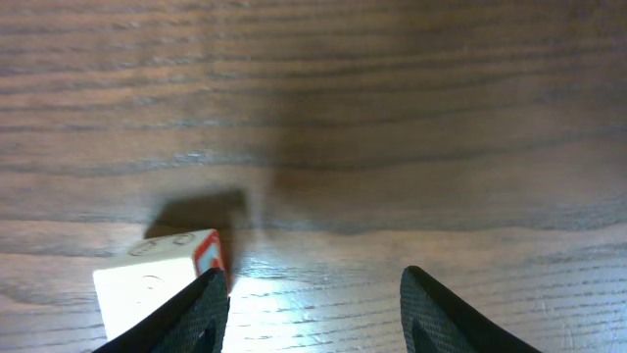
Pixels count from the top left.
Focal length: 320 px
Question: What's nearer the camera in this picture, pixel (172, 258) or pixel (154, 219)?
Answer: Pixel (172, 258)

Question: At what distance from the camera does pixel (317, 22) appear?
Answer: 117 millimeters

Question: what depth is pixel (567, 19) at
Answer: 120 millimeters

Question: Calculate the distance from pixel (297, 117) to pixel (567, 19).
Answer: 110 millimeters

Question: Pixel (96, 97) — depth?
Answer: 117 millimeters

